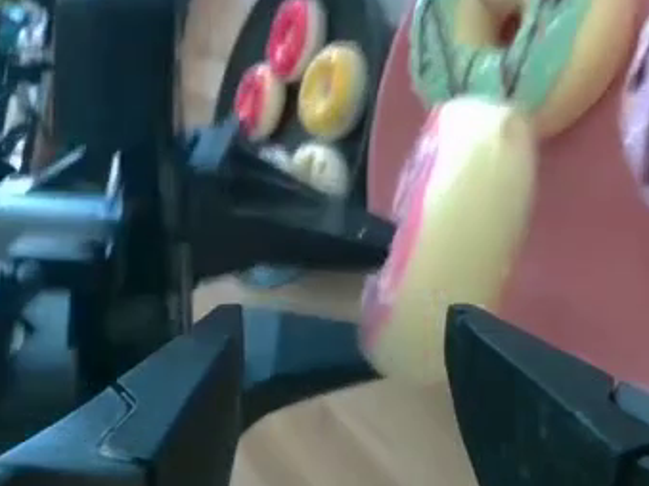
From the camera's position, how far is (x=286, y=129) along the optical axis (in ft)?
1.281

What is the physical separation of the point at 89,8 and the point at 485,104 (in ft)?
0.339

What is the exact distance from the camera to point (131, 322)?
16.9 cm

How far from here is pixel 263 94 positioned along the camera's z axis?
1.281ft

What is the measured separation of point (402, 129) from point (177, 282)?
12.7 centimetres

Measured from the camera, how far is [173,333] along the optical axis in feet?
0.588

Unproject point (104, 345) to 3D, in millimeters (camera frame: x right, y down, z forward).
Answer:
(-59, 27, 165)

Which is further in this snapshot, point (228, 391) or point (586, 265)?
point (586, 265)

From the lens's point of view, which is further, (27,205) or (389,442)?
(389,442)

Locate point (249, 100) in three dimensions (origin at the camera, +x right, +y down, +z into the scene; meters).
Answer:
(-0.049, -0.093, 0.404)

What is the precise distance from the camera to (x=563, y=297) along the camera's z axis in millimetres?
213

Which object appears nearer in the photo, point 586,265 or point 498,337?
point 498,337

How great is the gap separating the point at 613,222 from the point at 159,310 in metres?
0.144

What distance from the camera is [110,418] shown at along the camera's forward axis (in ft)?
0.215

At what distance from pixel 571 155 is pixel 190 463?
0.616ft

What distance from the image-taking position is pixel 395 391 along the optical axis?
28.8 centimetres

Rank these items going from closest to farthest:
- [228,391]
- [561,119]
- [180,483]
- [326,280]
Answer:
[180,483] < [228,391] < [561,119] < [326,280]

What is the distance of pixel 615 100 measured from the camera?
0.681ft

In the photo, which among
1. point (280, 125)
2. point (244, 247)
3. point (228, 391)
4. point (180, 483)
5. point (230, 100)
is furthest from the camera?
point (230, 100)

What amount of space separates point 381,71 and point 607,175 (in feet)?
0.429

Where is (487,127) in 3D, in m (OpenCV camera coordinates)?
(0.042, -0.030, 0.162)

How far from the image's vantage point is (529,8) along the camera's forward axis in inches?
7.82

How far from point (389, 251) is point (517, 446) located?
96 mm
